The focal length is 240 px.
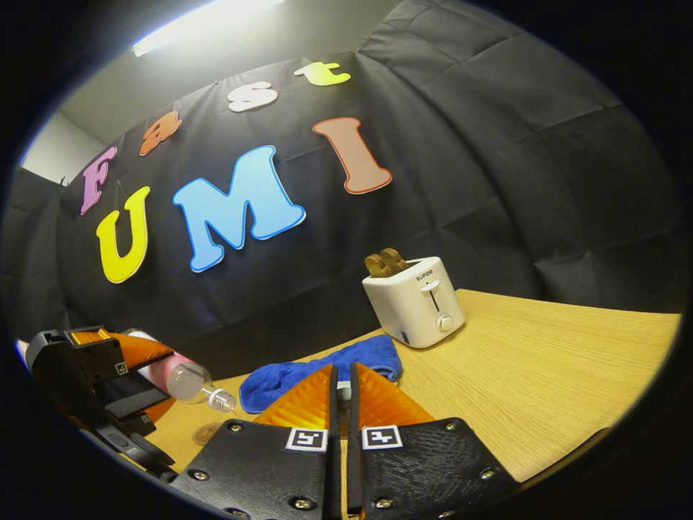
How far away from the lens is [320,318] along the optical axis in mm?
488

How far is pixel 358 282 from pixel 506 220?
38.8 centimetres

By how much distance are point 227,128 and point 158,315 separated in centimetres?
63.9

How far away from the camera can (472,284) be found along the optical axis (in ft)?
1.706

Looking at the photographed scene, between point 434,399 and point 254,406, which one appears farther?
point 254,406

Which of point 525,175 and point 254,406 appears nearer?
point 254,406

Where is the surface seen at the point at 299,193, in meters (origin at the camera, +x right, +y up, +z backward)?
(-0.108, 0.178, -0.513)

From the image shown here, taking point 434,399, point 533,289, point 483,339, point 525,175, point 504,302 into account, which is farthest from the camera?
point 533,289

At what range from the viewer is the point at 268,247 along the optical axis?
19.08 inches

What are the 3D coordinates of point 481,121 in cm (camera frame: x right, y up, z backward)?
(32.8, 38.3, -39.3)

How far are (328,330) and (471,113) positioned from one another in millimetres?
698

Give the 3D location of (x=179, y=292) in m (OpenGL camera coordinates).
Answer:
(-0.399, -0.084, -0.443)

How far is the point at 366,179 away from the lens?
21.66 inches

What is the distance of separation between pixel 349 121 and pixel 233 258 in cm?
54.1

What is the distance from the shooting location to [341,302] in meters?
0.497

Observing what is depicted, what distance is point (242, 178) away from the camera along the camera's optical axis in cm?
49.8

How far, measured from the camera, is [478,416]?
12.7 centimetres

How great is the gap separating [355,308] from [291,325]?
0.148 meters

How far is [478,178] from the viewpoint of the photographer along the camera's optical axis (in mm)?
464

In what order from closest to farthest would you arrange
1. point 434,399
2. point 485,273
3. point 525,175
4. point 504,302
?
point 434,399 → point 504,302 → point 525,175 → point 485,273

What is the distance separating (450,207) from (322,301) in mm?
407

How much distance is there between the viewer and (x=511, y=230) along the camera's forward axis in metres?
0.434

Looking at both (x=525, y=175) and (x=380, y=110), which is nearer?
(x=525, y=175)
